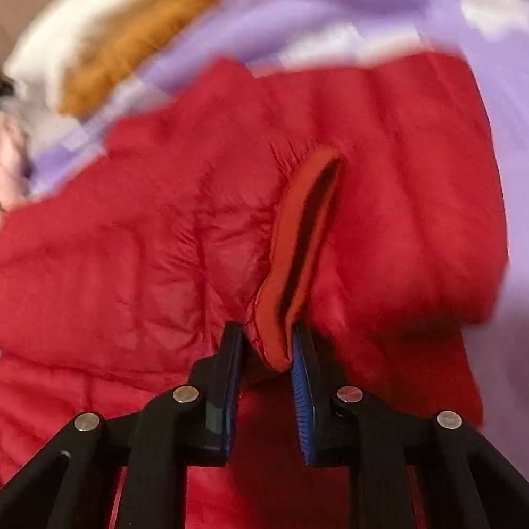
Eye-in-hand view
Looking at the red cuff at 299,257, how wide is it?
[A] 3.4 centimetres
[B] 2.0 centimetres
[B] 2.0 centimetres
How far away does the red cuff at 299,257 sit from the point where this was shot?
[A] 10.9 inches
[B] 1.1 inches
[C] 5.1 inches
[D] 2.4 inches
[C] 5.1 inches
